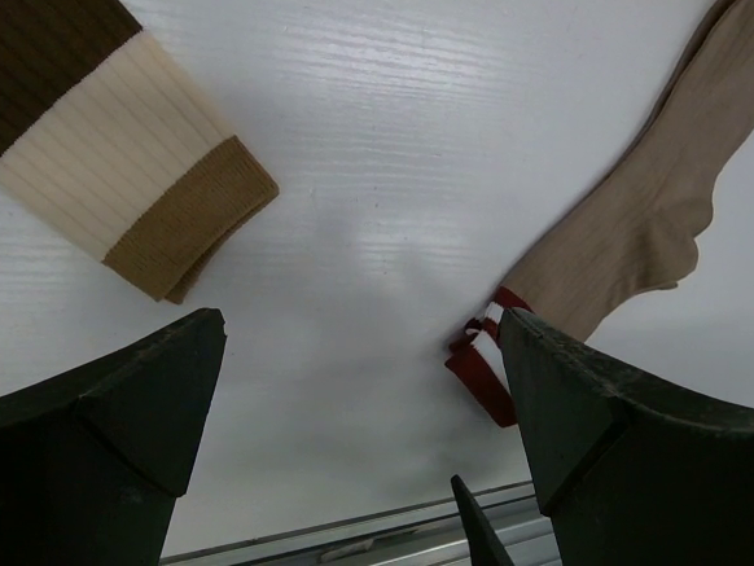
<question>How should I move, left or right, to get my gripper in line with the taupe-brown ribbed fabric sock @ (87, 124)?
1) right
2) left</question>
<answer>2</answer>
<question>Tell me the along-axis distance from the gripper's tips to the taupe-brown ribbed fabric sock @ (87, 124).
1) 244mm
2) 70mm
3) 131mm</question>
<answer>2</answer>
